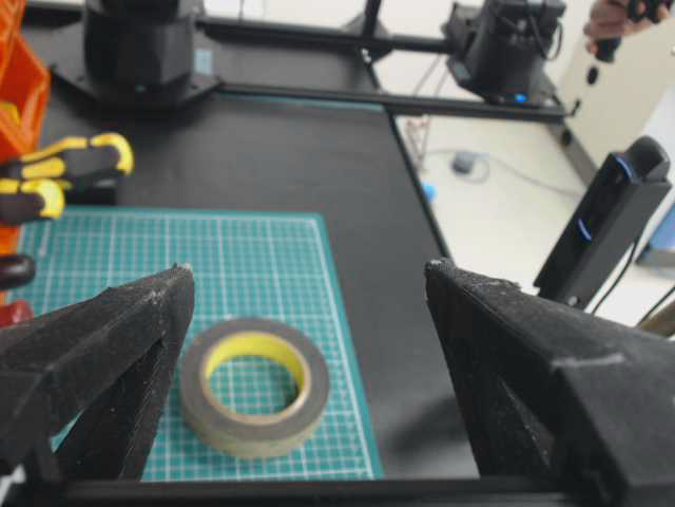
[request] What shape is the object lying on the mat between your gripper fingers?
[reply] A round ring
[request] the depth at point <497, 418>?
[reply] 5.1 inches.
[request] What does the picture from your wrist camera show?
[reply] It shows a dark work table seen between two black gripper fingers, with a roll of tape on a green gridded cutting mat.
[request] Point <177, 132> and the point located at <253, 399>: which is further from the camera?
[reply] Point <177, 132>.
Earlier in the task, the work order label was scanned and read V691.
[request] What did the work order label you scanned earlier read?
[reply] The work order label read V691.
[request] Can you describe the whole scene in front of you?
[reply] Your two black gripper fingers frame a dark table with a green gridded mat, and a roll of tape rests on the mat. On the left are an orange container and some yellow and black handles, and black equipment stands at the far edge of the table. A pale floor is visible beyond the table on the right.
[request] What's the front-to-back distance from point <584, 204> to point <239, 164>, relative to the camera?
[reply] 10.5 inches.
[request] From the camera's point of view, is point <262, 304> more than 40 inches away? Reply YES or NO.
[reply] NO.
